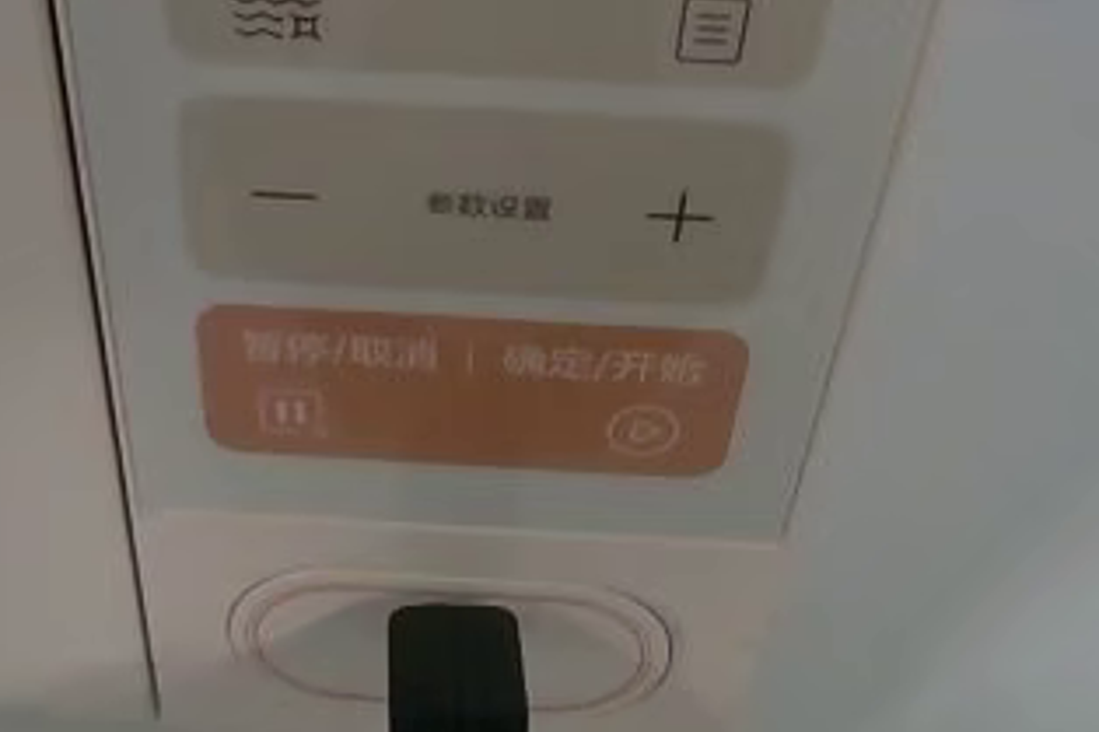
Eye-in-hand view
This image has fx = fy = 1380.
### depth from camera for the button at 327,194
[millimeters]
135 millimeters

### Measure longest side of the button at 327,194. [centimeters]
5.7 centimeters

